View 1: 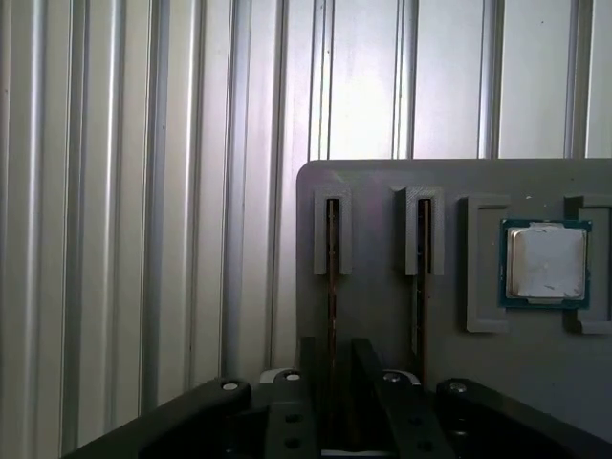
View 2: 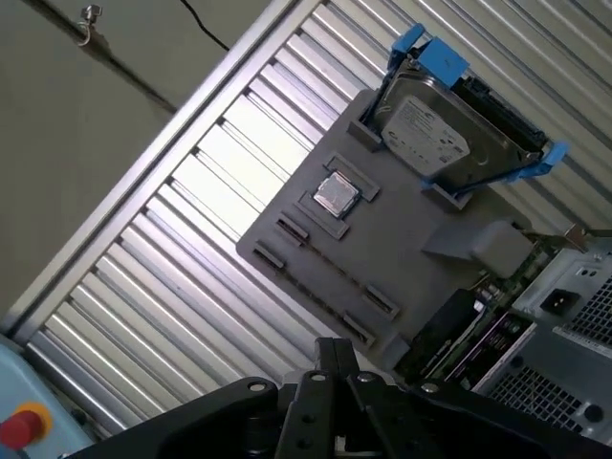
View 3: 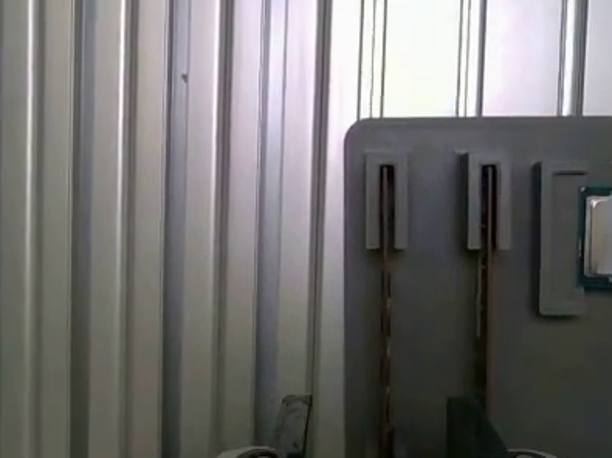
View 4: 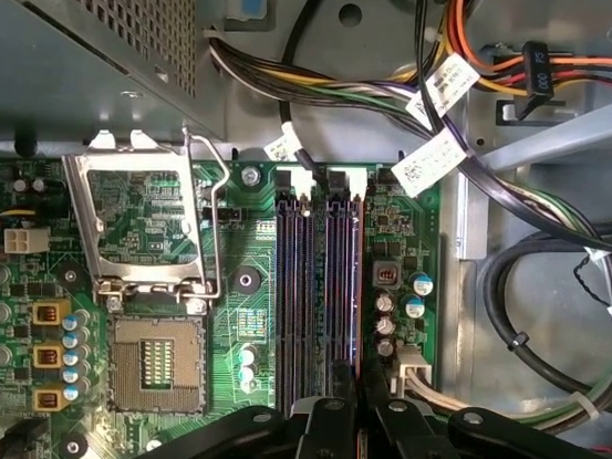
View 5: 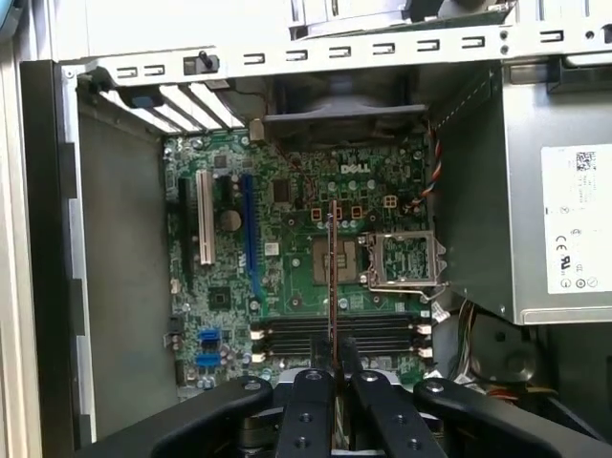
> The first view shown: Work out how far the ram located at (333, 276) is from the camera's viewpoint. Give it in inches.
6.4 in.
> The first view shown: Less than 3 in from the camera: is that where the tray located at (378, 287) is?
No.
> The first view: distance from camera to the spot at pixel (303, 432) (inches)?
3.3 in.
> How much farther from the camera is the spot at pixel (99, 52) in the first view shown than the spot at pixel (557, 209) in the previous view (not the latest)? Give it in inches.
1.2 in.
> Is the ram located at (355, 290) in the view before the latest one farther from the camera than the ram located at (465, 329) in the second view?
No.
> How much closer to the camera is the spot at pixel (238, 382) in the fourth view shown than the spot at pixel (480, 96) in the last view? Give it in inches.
1.6 in.
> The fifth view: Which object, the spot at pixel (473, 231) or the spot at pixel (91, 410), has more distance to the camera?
The spot at pixel (473, 231).
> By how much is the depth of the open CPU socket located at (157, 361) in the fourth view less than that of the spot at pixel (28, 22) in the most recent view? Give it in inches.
7.5 in.
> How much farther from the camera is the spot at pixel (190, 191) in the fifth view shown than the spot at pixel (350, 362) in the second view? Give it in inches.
8.8 in.
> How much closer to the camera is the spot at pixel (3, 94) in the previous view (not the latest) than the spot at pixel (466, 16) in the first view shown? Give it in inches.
2.0 in.
